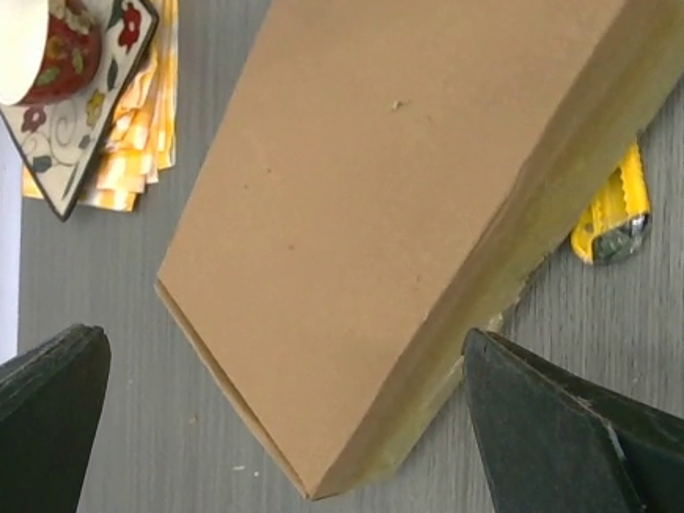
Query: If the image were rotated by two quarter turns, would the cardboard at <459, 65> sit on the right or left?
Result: Left.
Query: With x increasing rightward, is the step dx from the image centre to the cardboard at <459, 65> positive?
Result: Yes.
